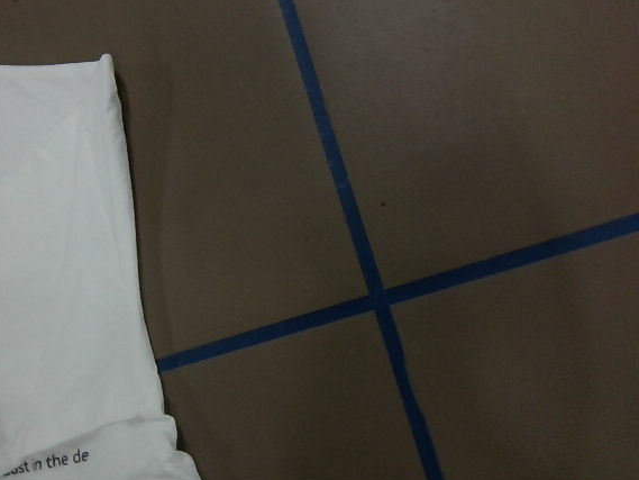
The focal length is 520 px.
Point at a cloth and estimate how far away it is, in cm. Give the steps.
Position in the image: (36, 353)
Endpoints: (17, 67), (43, 450)
Size in pixels = √((43 - 17)² + (450 - 67)²) = 384 px
Actual size ≈ 30.1 cm
Depth = focal length · actual size / size in pixels = 520 · 30.1 / 384 = 40.8 cm
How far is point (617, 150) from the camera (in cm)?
30.3
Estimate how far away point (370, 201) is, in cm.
33.8
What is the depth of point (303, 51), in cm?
36.2
